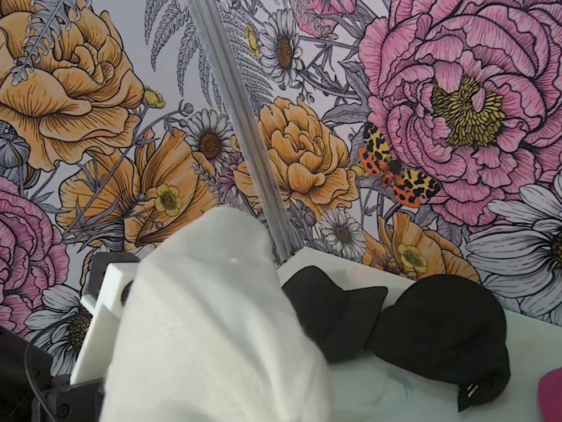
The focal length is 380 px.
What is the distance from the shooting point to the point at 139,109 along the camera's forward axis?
699 millimetres

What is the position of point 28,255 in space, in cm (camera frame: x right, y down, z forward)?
(-40.1, 6.7, 61.7)

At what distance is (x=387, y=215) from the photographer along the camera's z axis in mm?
670

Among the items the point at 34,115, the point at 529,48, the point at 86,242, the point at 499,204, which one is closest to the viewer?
the point at 529,48

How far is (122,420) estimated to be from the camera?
0.151 meters

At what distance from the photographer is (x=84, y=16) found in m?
0.629

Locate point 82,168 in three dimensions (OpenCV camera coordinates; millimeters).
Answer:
(-332, -65, 652)

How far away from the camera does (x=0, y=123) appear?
57.8cm

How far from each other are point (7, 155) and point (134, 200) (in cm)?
19.7

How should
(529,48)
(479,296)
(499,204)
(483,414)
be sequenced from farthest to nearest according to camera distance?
1. (479,296)
2. (499,204)
3. (483,414)
4. (529,48)

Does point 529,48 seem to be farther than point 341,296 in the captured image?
No

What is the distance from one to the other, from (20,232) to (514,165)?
2.355 feet

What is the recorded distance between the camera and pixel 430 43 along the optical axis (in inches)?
19.18

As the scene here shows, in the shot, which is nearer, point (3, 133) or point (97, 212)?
point (3, 133)

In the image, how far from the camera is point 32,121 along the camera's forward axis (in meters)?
0.602

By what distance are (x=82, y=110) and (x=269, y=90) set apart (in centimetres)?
32.7

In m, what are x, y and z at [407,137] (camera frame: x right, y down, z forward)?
(0.190, -0.100, 0.571)

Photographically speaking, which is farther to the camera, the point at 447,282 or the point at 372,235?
the point at 372,235

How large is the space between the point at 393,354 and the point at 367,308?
7.9 centimetres

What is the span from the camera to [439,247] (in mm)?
621

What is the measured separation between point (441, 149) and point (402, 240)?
0.185m

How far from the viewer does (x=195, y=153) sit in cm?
77.3

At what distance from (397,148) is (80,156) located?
0.516m
